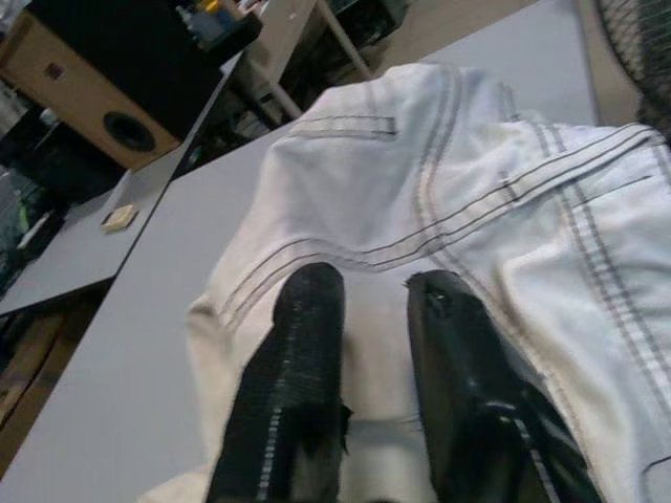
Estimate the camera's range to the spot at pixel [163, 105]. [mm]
884
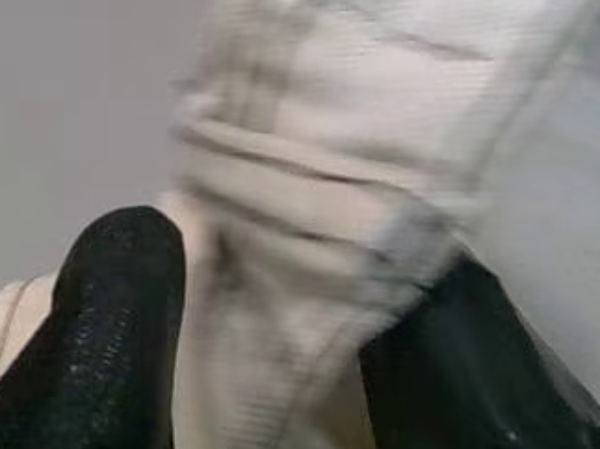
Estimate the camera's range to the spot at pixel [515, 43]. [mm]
71
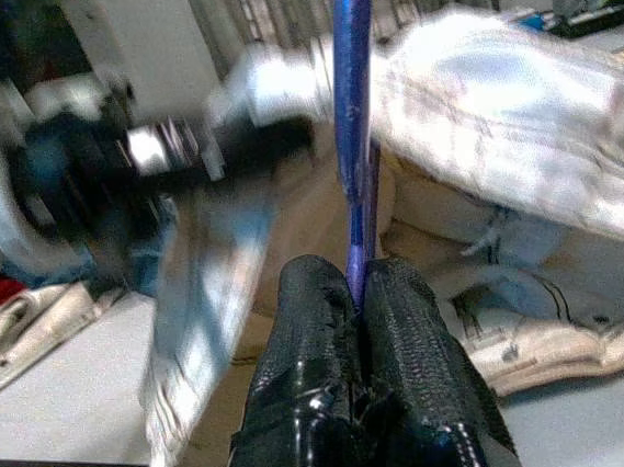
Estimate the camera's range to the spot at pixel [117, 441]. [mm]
336
